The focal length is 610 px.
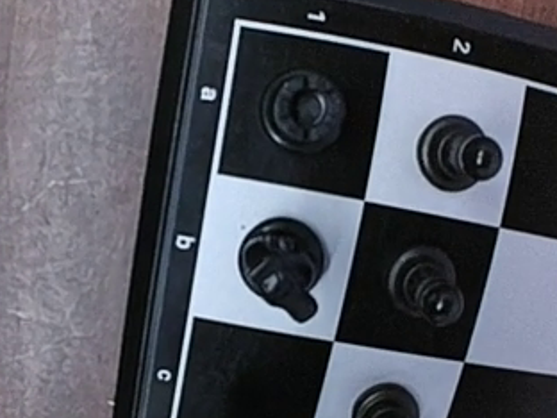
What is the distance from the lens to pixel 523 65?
0.124m

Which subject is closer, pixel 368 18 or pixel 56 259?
pixel 368 18

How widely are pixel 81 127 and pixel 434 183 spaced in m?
0.083

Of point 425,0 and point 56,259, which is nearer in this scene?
point 425,0

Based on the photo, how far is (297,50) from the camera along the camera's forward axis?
12.3 cm

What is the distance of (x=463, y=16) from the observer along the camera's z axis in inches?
4.82

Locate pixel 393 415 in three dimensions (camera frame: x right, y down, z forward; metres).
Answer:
(0.026, 0.044, 0.125)

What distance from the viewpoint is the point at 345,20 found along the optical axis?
0.122 m

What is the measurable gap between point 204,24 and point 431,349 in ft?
0.283

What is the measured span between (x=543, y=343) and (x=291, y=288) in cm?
6.4

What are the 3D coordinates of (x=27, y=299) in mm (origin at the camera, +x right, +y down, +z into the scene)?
(-65, 23, 147)

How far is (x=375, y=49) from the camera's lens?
0.123 metres

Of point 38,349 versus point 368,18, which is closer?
point 368,18

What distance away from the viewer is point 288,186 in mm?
127

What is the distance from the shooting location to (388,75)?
0.406ft

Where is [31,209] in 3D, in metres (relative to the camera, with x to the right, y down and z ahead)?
(-0.062, 0.000, 0.143)

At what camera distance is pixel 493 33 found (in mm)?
122

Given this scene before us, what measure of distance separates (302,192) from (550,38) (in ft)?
0.217

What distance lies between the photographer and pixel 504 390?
0.440ft

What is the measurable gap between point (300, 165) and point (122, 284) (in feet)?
0.181

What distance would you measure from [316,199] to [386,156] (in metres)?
0.017
